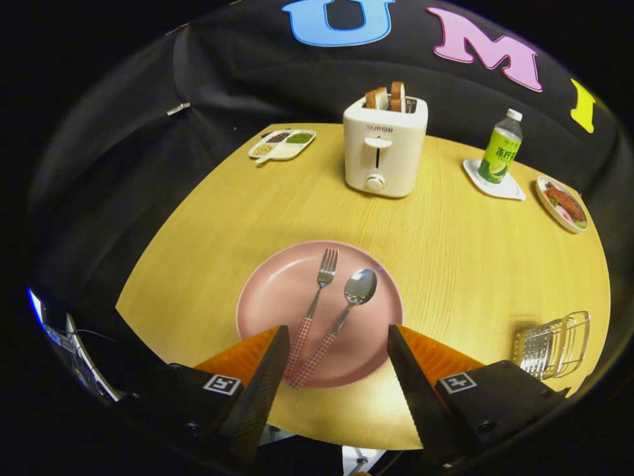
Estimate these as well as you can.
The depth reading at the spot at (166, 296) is 11.9 inches.
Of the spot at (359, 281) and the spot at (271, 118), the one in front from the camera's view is the spot at (359, 281).
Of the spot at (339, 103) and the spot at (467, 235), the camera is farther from the spot at (339, 103).
